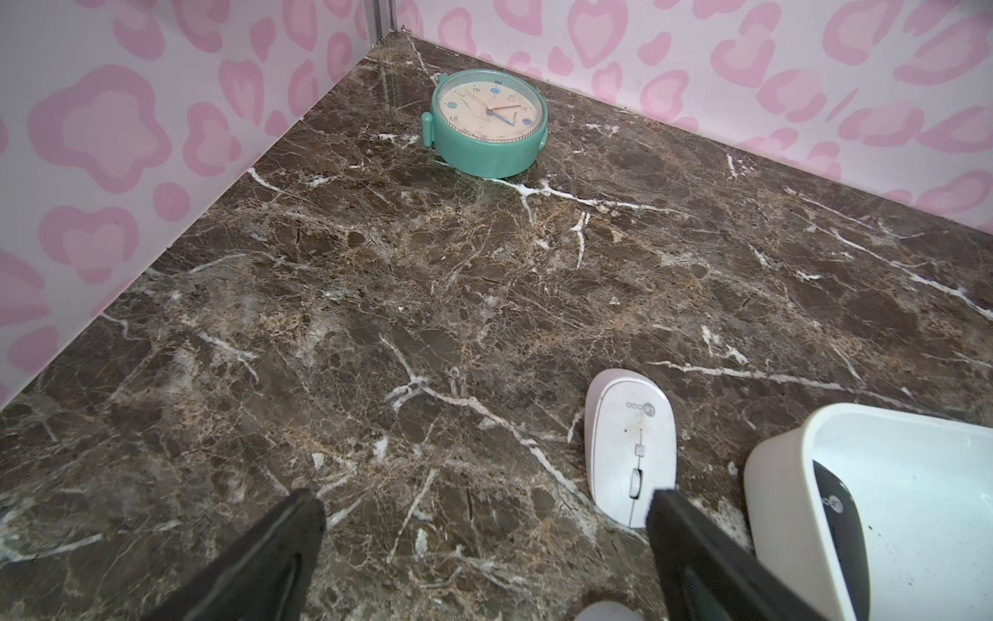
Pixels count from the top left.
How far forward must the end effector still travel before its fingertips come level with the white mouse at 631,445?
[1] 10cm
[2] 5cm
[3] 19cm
[1]
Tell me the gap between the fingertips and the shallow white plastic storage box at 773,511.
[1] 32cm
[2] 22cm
[2]
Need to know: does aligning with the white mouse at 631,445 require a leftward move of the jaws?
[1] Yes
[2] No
[2]
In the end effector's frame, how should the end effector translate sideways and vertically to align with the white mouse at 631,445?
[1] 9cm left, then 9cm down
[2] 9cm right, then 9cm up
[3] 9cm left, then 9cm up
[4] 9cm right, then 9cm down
[4]
